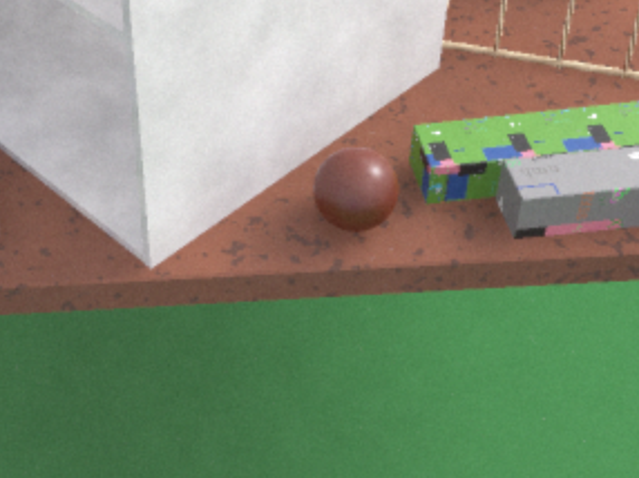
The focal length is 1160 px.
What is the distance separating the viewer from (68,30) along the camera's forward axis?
3.106 ft

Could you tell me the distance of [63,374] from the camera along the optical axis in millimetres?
1637

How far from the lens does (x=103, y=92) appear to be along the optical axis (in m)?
0.891

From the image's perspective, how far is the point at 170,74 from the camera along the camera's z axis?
68.1cm

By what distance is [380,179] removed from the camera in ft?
2.527

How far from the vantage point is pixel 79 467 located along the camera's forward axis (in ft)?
5.032

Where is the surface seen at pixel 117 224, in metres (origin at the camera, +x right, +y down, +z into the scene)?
(-0.139, -0.010, 0.791)

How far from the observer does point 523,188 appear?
787 mm

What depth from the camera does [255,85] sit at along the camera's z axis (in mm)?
755

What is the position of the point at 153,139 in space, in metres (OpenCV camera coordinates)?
(-0.102, -0.060, 0.700)

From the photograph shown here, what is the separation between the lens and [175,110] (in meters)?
0.702
